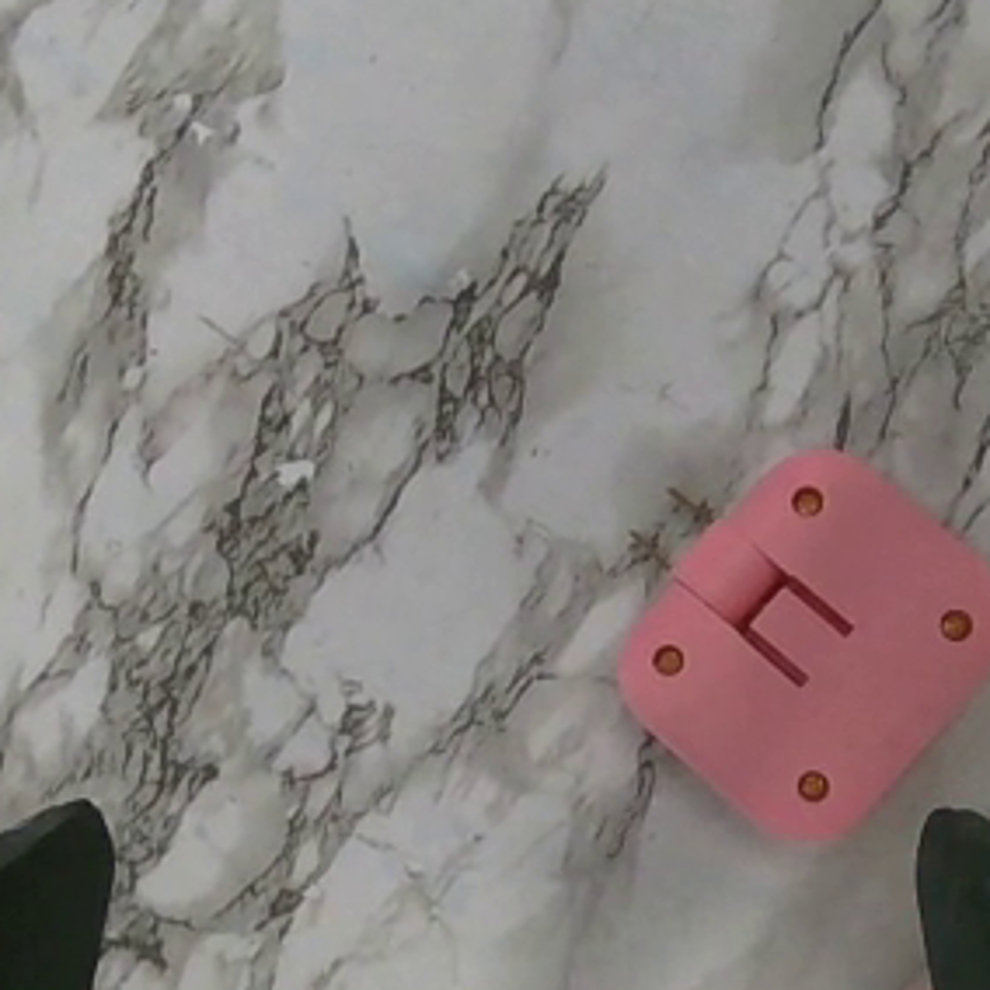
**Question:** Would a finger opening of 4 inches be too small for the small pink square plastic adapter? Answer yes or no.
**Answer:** No.

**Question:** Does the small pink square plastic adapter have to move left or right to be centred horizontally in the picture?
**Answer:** left

